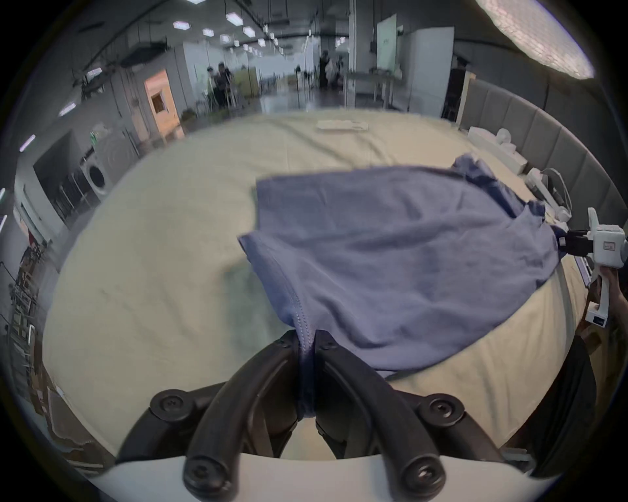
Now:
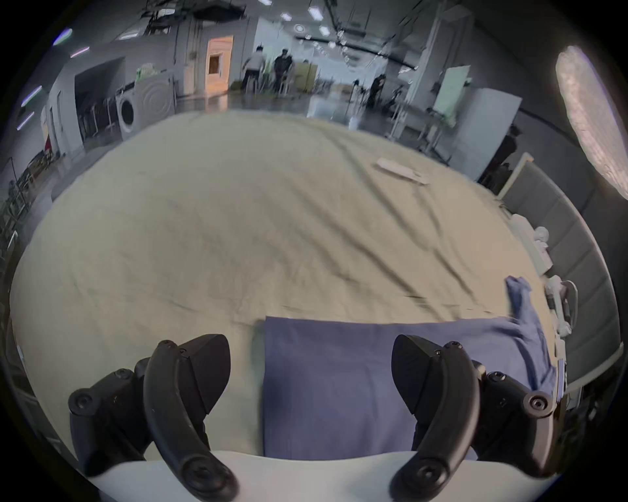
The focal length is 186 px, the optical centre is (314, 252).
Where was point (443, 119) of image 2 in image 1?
[388, 74]
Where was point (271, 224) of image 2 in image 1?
[239, 189]
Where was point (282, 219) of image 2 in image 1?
[246, 184]
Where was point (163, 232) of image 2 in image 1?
[167, 223]
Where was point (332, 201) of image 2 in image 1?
[281, 163]
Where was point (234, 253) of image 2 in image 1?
[217, 213]
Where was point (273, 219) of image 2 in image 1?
[240, 186]
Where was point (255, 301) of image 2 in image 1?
[235, 230]
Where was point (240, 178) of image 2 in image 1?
[212, 174]
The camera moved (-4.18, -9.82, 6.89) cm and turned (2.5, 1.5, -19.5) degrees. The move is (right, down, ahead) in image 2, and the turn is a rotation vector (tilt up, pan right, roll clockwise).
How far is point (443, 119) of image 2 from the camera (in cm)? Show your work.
Same point in image 1: (388, 74)
Lens distortion: too large to triangulate
Estimated depth ≈ 213.7 cm
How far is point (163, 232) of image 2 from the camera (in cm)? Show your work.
Same point in image 1: (167, 223)
Lens distortion: too large to triangulate
Estimated depth ≈ 18.6 cm
